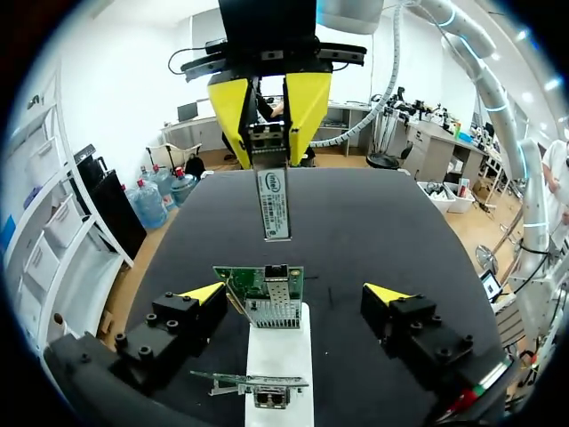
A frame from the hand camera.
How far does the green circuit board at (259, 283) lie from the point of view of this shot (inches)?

About 5.3 inches.

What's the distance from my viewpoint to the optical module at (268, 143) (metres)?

I'd say 0.092 metres.

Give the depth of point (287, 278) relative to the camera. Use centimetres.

Its depth is about 12.2 centimetres.

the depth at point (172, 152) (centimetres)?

It's roughly 152.1 centimetres from the lens.

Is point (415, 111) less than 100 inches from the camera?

Yes.

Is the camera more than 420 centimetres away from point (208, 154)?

No.

